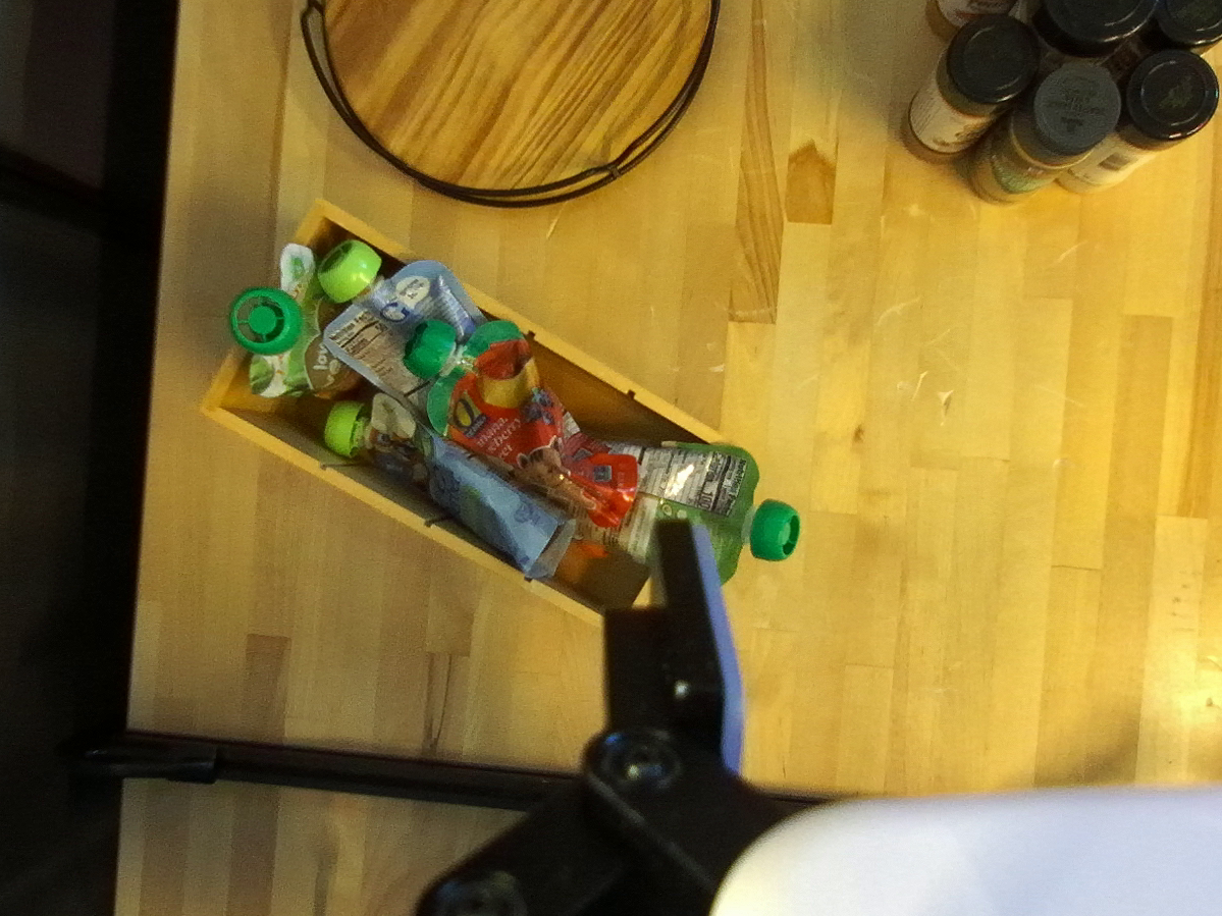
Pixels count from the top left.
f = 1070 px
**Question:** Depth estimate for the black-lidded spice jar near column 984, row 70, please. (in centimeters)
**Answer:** 52 cm

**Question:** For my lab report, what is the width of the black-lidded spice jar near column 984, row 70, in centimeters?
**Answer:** 4 cm

